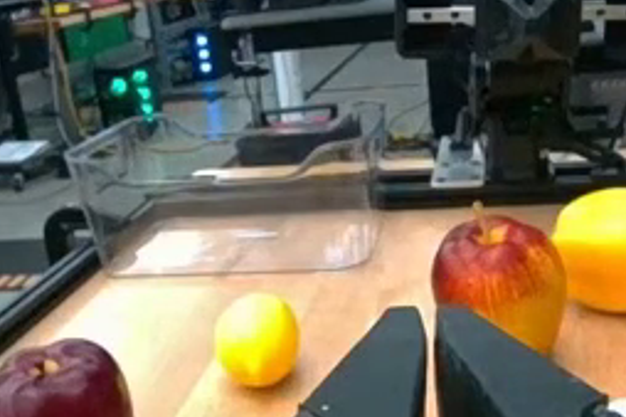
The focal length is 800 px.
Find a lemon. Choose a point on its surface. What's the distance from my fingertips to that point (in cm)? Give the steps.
Where the fingertips would meet: pixel (429, 358), depth ~ 11.0 cm
Lemon: pixel (255, 334), depth ~ 46.6 cm
Ahead = object depth - fingertip depth = 46.6 - 11.0 = 35.6 cm
Right of the fingertips ~ -6.9 cm
Down from the fingertips ~ 4.8 cm
Distance = sqrt(ahead**2 + right**2 + down**2) = sqrt(35.6**2 + (-6.9)**2 + 4.8**2) = 36.6 cm
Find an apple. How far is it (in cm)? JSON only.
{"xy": [50, 405], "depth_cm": 34.4}
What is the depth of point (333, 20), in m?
1.36
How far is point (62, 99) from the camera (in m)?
4.71
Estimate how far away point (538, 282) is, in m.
0.44
